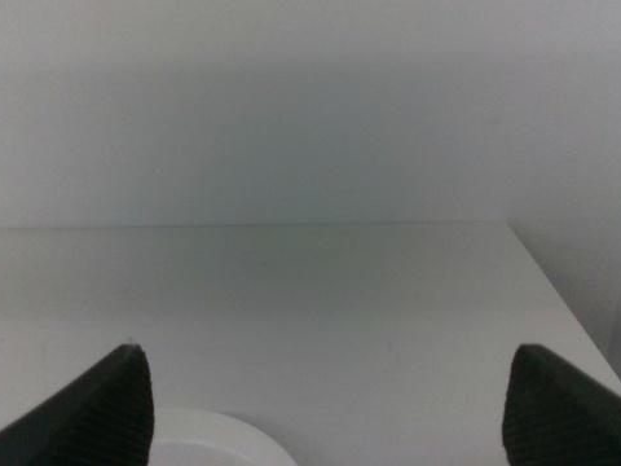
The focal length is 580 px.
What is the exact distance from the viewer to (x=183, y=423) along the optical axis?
371mm

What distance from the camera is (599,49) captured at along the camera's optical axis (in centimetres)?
58.7

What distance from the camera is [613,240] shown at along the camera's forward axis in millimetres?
675

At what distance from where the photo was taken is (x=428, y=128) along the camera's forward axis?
2.036 ft

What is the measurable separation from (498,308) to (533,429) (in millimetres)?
421

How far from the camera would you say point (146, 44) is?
22.95 inches

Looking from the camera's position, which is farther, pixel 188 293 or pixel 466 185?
pixel 466 185

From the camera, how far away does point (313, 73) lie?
59.5 centimetres

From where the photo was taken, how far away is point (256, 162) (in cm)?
63.7

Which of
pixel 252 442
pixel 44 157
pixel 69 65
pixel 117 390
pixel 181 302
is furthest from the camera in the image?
pixel 44 157

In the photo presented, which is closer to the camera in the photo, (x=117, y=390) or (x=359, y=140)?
(x=117, y=390)

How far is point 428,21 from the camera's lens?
1.885ft

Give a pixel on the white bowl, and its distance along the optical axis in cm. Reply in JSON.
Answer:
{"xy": [214, 442], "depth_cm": 36.0}

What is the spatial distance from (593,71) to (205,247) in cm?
43.2

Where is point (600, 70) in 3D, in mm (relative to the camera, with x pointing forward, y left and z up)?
(595, -291, 163)

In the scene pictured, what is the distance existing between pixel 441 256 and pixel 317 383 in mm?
234

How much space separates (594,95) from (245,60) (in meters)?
0.357

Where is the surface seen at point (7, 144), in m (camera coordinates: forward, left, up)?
(0.630, 0.328, 0.096)
